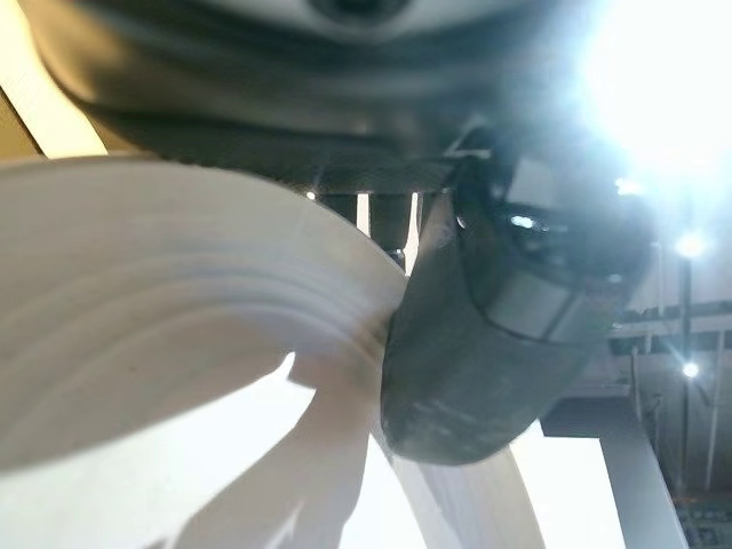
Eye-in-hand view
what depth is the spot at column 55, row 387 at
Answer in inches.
2.7
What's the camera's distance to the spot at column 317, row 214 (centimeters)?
9.1
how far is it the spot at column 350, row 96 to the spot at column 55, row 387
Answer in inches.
3.2
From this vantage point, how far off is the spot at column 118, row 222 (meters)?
0.075
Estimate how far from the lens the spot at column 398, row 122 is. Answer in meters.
0.062
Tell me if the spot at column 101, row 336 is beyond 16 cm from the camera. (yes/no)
No
